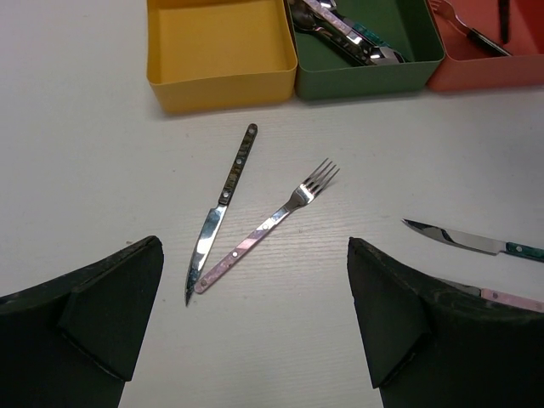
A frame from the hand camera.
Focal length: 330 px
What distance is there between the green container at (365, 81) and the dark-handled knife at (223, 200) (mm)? 236 millimetres
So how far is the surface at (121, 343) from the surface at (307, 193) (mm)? 318 millimetres
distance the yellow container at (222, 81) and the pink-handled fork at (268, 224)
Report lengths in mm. 181 millimetres
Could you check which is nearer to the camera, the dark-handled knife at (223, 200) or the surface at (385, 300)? the surface at (385, 300)
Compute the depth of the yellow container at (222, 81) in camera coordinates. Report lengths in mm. 399 millimetres
